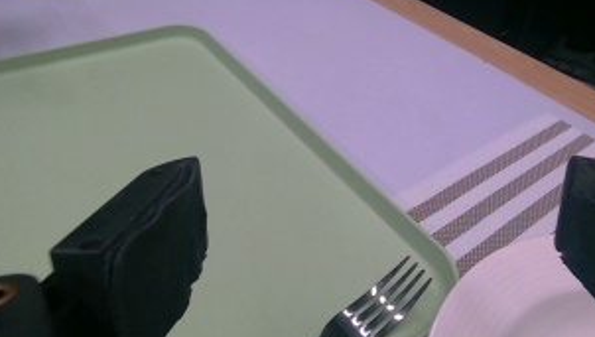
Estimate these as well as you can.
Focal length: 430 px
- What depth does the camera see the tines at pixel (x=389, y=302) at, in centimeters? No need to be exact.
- I'd estimate 23 centimeters.
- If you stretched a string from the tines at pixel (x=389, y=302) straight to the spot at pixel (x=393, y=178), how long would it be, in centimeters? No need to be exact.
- Straight line: 10 centimeters.
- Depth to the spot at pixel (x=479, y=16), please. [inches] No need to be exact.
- The spot at pixel (x=479, y=16) sits about 65 inches away.
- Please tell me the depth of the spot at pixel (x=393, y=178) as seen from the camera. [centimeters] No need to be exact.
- Its depth is about 30 centimeters.
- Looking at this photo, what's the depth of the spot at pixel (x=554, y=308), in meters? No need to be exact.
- 0.20 meters.
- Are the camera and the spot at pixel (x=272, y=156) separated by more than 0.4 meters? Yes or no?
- No
